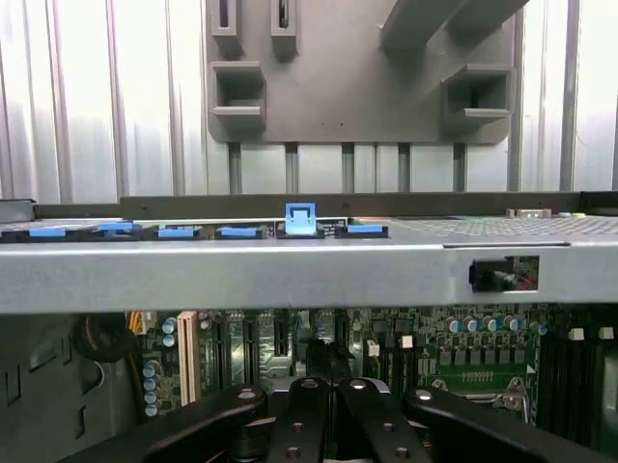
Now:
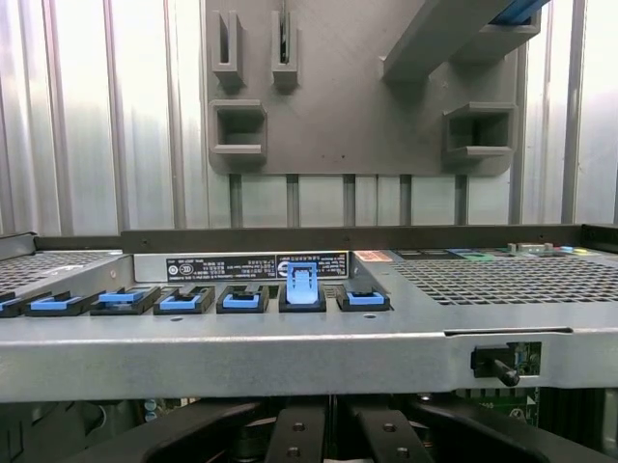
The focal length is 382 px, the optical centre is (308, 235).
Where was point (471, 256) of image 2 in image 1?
[470, 218]
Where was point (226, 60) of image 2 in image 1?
[225, 24]
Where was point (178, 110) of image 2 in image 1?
[177, 78]
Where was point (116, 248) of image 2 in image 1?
[115, 216]
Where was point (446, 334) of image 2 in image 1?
[444, 246]
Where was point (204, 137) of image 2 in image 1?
[203, 104]
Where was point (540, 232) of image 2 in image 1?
[538, 200]
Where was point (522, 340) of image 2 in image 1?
[520, 254]
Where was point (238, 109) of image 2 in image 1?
[238, 71]
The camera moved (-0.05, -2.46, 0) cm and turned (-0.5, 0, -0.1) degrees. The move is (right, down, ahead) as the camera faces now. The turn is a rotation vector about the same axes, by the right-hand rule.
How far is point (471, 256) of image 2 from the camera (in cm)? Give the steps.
Match in image 1: (470, 218)
Lens distortion: small
Corrected for the turn = (470, 218) rotated by (0.5, 0, 0.1) degrees = (470, 215)
Shift in y = 215 - 256 = -41 px
Pixels from centre = 215 - 235 = -20 px
Depth = (focal length · move down - pixels from centre · move ahead) / shift = (382 · (-2.46) - (-20) · 0) / (-41) = (-939.72 - 0) / (-41) = -939.72 / (-41) = 22.9 cm
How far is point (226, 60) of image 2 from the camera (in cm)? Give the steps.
Match in image 1: (225, 24)
Lens distortion: small
Corrected for the turn = (225, 24) rotated by (0.5, 0, 0.1) degrees = (225, 19)
Shift in y = 19 - 60 = -41 px
Pixels from centre = 19 - 235 = -216 px
Depth = (focal length · move down - pixels from centre · move ahead) / shift = (382 · (-2.46) - (-216) · 0) / (-41) = (-939.72 - 0) / (-41) = -939.72 / (-41) = 22.9 cm
